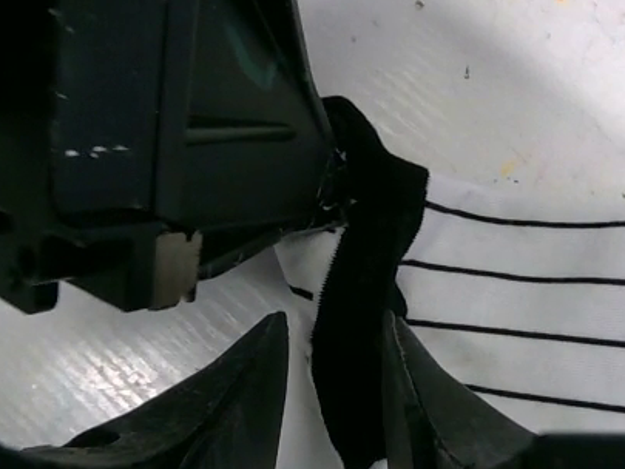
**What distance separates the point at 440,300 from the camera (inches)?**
6.6 inches

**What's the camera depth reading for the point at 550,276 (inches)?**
6.6 inches

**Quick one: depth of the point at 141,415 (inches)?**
3.4 inches

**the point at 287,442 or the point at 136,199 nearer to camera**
The point at 136,199

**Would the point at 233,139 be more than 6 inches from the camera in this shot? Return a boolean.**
False

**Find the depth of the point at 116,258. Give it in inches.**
2.8 inches

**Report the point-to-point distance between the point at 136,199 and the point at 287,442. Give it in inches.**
4.3 inches

